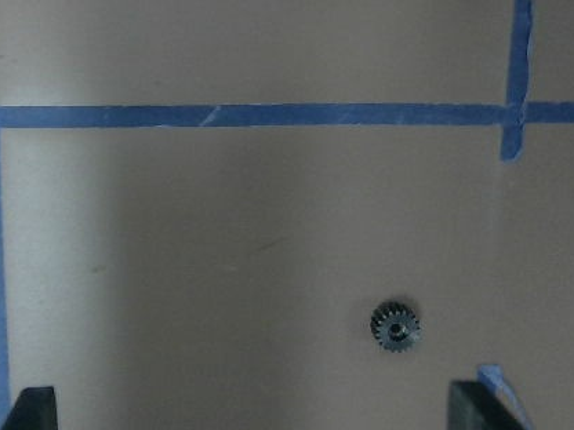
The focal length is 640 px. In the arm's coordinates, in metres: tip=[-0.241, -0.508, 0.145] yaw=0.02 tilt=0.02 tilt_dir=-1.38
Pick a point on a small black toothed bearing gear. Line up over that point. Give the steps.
Small black toothed bearing gear: at (395, 327)
Where the gripper would land: (225, 246)
Offset right in the picture ≈ 0.082 m
Offset up in the picture ≈ -0.042 m
Picture right, in the arm's axes = (cos(yaw), sin(yaw)) = (cos(0.02), sin(0.02)) = (1.000, 0.020)
Picture up, in the arm's axes = (-sin(yaw), cos(yaw)) = (-0.020, 1.000)
Move = offset right × picture right + offset up × picture up = 0.082 × (1.000, 0.020) + (-0.042) × (-0.020, 1.000) = (0.083, -0.040) m
Goal = tip + move = (-0.241, -0.508) + (0.083, -0.040) = (-0.158, -0.548) m
Distance to move = √(0.083² + (-0.040)²) = 0.092 m
Lined up to begin with (within 0.02 m)? 0.092 ≥ 0.02, so no
